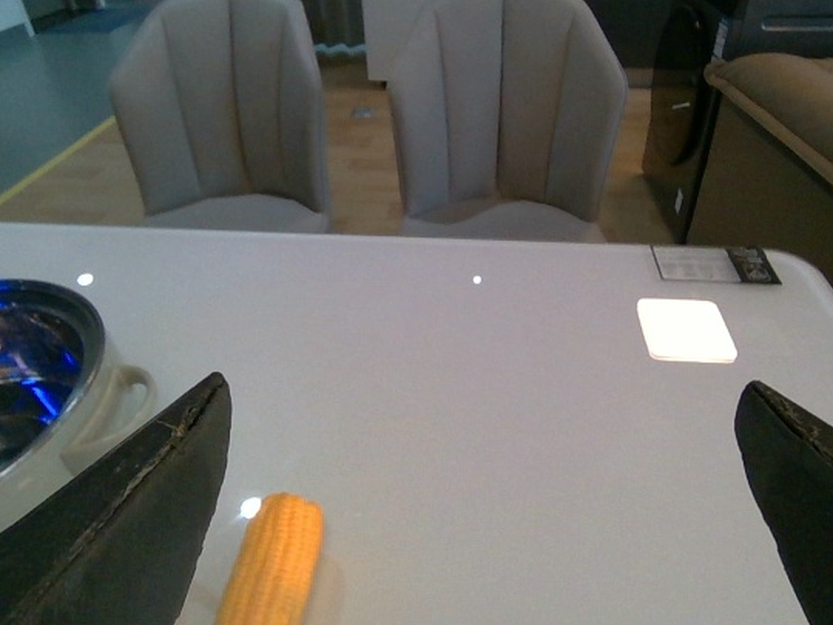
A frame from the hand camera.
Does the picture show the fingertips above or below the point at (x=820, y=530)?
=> Above.
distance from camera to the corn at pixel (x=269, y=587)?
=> 36.0 centimetres.
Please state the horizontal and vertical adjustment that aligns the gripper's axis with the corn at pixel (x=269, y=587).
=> Left by 10.5 centimetres, then down by 27.7 centimetres.
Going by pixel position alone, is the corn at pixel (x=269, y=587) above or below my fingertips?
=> Below.
